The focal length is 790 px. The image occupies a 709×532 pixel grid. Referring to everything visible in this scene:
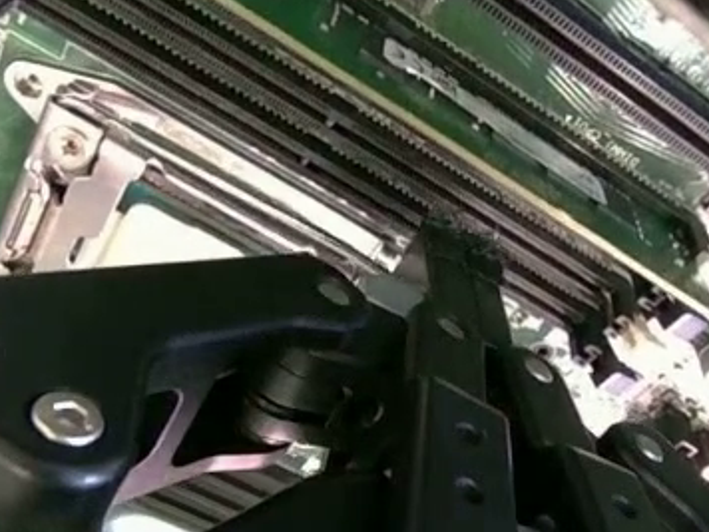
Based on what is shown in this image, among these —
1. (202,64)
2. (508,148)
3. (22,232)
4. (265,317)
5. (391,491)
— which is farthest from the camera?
(22,232)

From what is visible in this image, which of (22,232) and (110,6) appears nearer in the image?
(110,6)

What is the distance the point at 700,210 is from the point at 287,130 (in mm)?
85

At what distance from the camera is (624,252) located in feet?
0.429

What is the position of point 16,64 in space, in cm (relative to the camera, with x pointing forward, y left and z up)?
(15.7, 6.5, 3.9)

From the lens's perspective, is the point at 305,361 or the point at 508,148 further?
the point at 508,148

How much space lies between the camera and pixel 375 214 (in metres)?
0.165

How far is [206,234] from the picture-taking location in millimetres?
168

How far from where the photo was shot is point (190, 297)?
98mm

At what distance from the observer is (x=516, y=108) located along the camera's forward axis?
148 millimetres

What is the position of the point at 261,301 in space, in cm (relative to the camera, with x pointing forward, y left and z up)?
(10.4, 1.2, -0.5)

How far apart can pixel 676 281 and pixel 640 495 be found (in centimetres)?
5.5

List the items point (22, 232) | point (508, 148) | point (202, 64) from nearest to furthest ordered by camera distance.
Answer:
point (508, 148) < point (202, 64) < point (22, 232)

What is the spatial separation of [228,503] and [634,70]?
0.160 m

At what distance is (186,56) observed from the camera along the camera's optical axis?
15.3cm

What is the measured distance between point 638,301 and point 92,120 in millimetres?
115

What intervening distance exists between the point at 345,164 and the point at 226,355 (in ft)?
0.234

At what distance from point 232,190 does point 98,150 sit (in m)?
0.027

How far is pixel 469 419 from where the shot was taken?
0.092 metres

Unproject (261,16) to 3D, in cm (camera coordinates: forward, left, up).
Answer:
(11.5, 1.3, 3.5)

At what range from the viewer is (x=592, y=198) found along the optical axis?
5.39 inches

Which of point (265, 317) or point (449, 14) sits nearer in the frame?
point (265, 317)

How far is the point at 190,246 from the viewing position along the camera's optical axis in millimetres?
171
